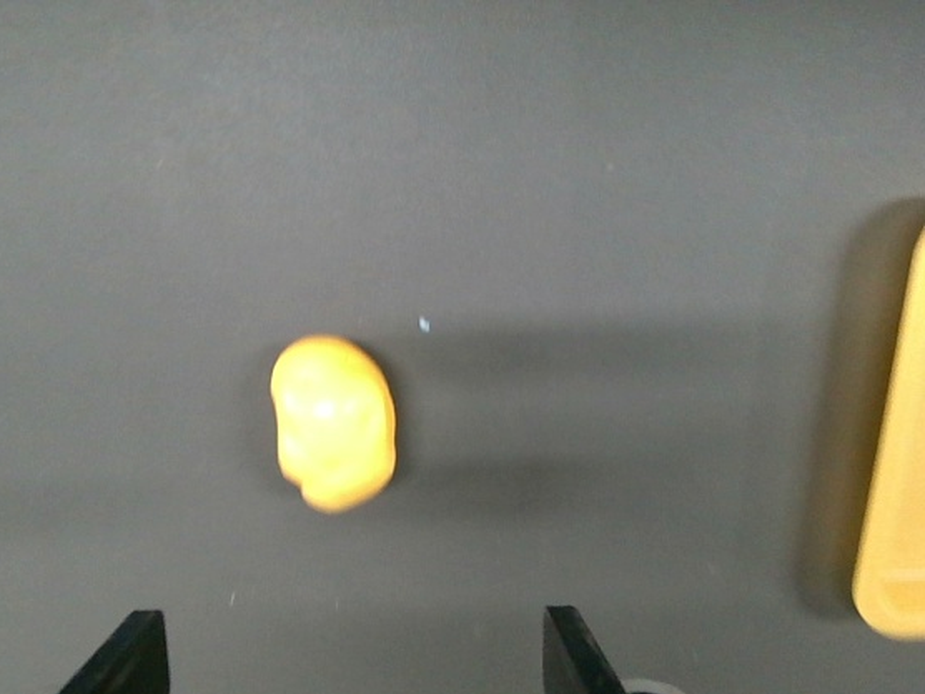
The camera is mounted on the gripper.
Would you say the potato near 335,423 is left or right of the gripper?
The lateral correction needed for the potato near 335,423 is to the left.
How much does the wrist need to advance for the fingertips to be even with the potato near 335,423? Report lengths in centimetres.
Only counting the approach direction, the potato near 335,423 is forward of the fingertip plane by 17.3 centimeters.
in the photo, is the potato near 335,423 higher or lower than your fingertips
The potato near 335,423 is higher in the photo.
